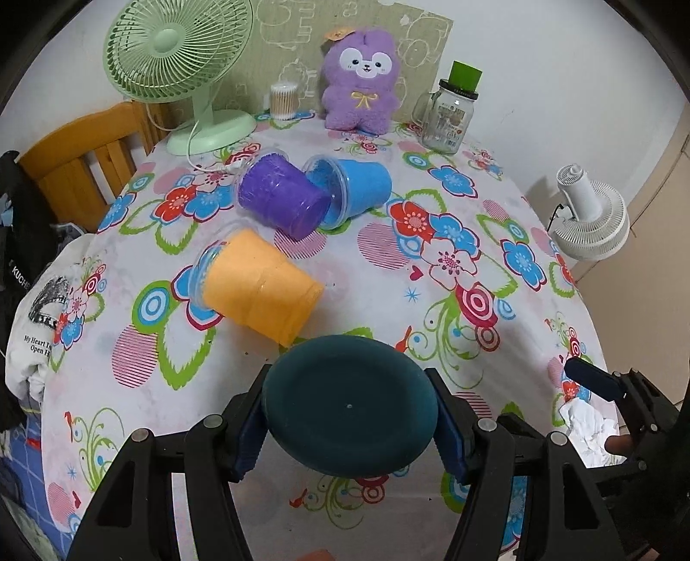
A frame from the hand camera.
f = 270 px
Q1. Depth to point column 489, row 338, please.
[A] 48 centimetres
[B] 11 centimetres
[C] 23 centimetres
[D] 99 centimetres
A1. [C] 23 centimetres

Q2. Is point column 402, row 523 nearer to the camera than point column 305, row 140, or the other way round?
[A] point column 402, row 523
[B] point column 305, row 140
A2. [A] point column 402, row 523

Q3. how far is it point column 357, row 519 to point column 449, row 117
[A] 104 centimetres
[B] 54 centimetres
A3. [B] 54 centimetres

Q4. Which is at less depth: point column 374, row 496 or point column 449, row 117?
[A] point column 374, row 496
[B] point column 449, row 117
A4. [A] point column 374, row 496

